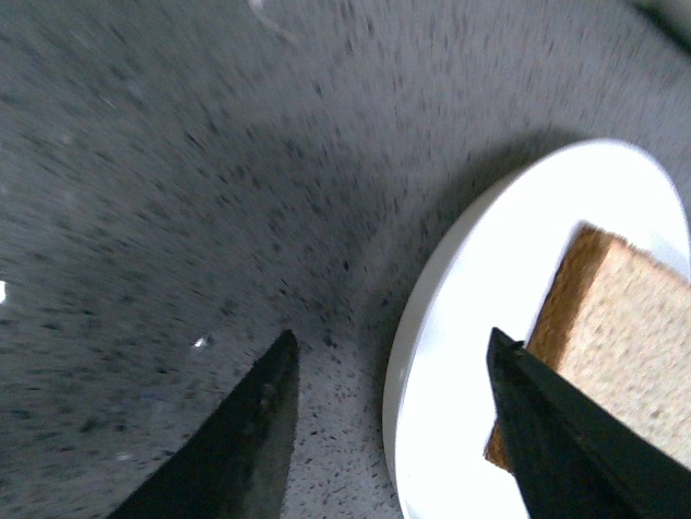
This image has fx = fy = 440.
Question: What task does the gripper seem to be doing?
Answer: It seems to be picking up or placing a slice of bread on a plate.

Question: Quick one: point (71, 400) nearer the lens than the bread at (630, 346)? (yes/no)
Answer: Yes

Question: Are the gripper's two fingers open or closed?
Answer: Open, spread apart

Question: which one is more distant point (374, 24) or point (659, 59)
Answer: Point (659, 59)

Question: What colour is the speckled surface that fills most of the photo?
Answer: The speckled surface is dark grey.

